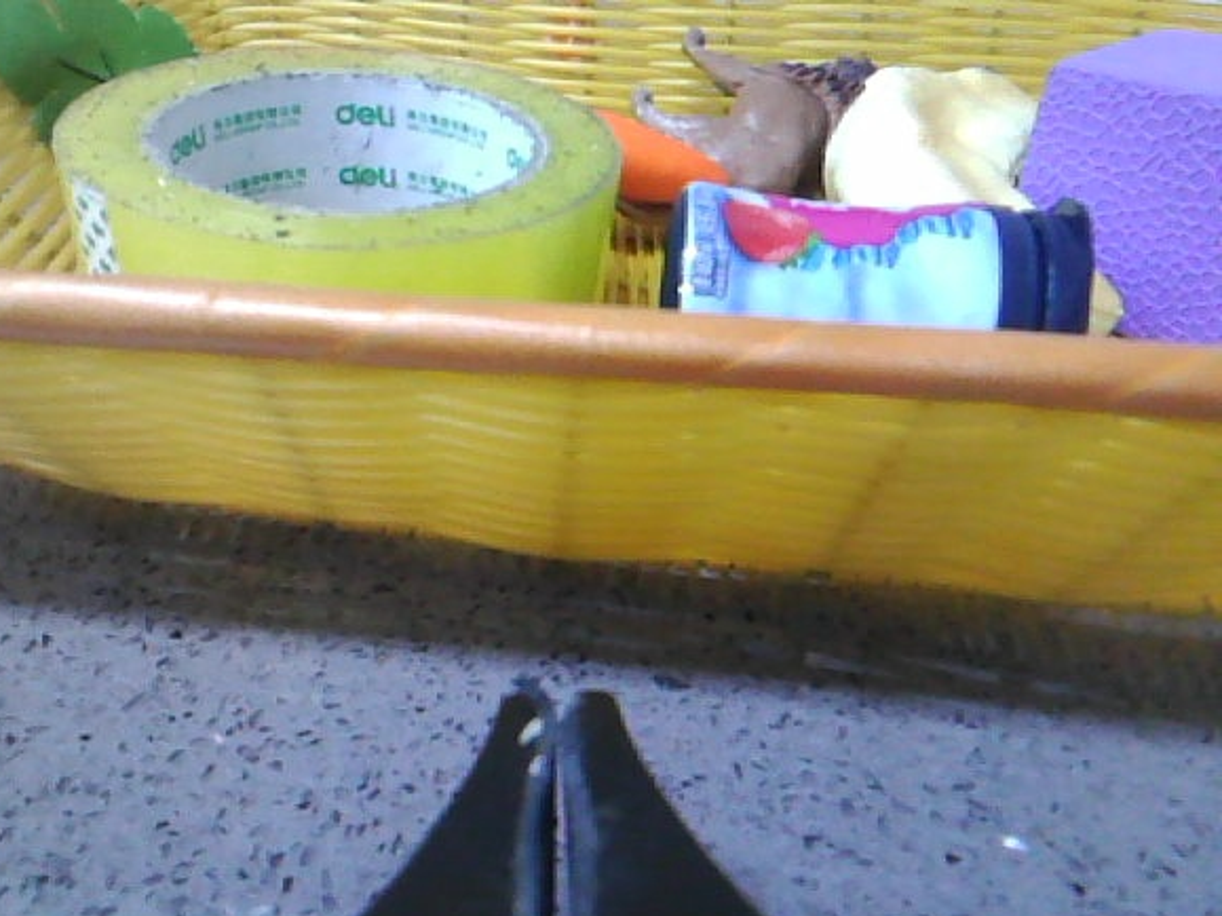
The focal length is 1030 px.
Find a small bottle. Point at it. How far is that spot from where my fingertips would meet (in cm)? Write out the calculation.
Where the fingertips would meet: at (561, 765), depth ≈ 11.7 cm
Small bottle: at (885, 258), depth ≈ 19.9 cm
Ahead = object depth - fingertip depth = 19.9 - 11.7 = 8.2 cm
Right of the fingertips ≈ 6.3 cm
Down from the fingertips ≈ -7.5 cm
Total distance = sqrt(ahead^2 + right^2 + down^2) = sqrt(8.2^2 + 6.3^2 + (-7.5)^2) = 12.8 cm
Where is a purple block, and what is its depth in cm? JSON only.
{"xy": [1138, 169], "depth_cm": 24.5}
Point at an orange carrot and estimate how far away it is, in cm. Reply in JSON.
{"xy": [665, 155], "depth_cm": 28.4}
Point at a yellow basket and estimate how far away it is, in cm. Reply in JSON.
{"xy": [568, 456], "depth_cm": 15.0}
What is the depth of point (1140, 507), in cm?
14.6
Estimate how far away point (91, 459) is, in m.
0.174
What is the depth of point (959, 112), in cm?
29.0
